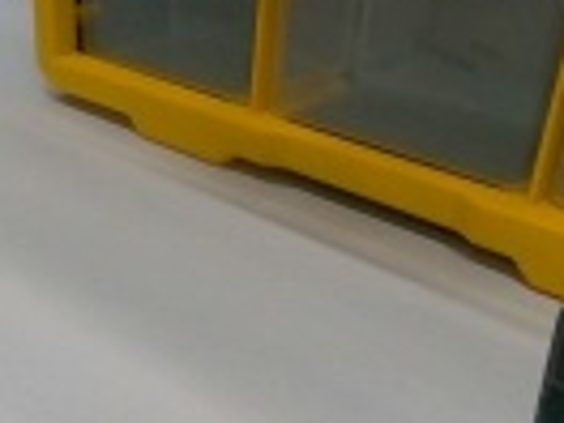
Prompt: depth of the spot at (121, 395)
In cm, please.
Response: ~26.4 cm

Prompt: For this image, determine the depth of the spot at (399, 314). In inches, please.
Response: ~12.6 in

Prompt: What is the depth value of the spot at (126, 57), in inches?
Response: ~17.8 in

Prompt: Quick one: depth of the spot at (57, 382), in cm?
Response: ~26.6 cm

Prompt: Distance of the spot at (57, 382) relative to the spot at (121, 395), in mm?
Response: ~20 mm

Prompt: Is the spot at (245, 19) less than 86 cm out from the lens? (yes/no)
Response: Yes

